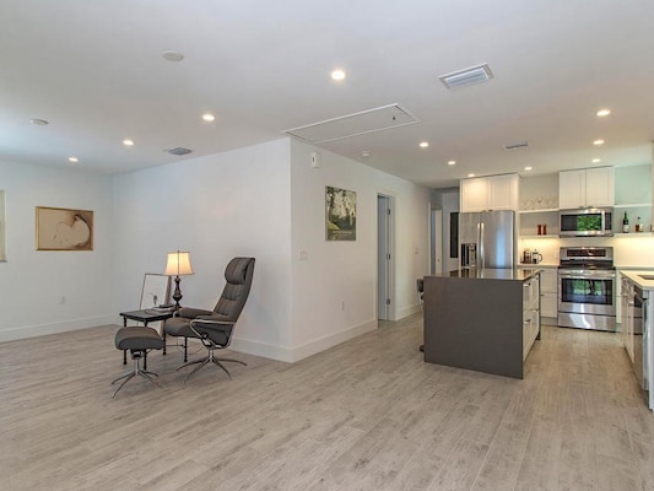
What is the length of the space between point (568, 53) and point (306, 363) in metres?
3.62

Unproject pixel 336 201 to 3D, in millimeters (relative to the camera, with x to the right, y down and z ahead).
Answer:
(141, -580, 4981)

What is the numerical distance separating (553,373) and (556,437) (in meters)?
1.44

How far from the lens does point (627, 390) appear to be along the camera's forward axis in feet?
10.2

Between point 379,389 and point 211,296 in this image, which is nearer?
point 379,389

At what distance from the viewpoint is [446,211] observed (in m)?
8.42

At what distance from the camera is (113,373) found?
3.93 metres

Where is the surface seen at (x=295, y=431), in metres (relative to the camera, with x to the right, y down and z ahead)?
(-0.23, 1.34, 2.56)

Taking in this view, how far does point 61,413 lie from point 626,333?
5729mm

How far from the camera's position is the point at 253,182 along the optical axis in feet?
15.1

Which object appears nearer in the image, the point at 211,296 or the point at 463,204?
the point at 211,296

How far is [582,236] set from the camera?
5734 millimetres

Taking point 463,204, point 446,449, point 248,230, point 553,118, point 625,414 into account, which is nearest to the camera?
point 446,449

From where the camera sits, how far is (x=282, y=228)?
14.1 ft

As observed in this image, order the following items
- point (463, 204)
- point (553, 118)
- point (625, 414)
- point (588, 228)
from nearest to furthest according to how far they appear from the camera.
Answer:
point (625, 414), point (553, 118), point (588, 228), point (463, 204)

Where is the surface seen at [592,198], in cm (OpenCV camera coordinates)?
(421, -74, 563)

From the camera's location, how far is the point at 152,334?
3.57 m

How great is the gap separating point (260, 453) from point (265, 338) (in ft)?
7.19

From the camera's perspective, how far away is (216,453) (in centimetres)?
231

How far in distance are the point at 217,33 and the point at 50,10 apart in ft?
2.77

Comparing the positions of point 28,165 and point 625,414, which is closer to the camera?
point 625,414

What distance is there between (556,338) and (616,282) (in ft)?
4.50

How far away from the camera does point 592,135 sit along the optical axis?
4.05 meters
